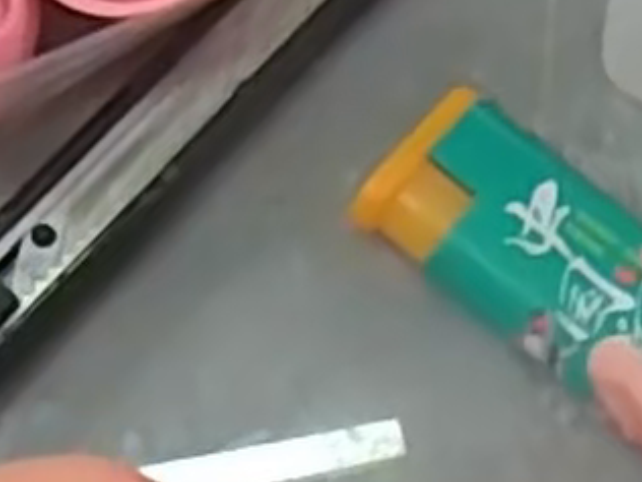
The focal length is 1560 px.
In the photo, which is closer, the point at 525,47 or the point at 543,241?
the point at 543,241

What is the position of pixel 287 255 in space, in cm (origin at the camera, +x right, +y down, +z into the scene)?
(-0.4, 0.2, 20.5)

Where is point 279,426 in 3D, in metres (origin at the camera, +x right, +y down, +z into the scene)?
(-0.005, 0.024, 0.198)

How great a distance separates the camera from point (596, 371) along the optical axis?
191 mm

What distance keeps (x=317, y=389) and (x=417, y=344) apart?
0.047ft

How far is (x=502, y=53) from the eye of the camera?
21.6 centimetres

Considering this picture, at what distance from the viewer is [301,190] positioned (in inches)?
8.16

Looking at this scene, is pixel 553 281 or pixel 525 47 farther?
pixel 525 47

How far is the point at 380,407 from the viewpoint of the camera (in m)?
0.200

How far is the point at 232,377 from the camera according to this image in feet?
0.657

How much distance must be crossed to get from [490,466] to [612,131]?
1.93 inches

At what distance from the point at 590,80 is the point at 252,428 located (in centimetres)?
6.6

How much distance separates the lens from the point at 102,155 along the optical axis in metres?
0.203

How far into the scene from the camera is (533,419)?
200mm

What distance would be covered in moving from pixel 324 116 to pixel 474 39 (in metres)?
0.024

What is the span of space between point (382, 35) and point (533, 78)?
21 millimetres

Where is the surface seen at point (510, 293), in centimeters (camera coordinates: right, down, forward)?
(2.4, 0.7, 19.5)

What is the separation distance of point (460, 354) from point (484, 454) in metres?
0.013

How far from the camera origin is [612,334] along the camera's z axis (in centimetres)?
19.2

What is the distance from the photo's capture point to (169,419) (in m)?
0.198
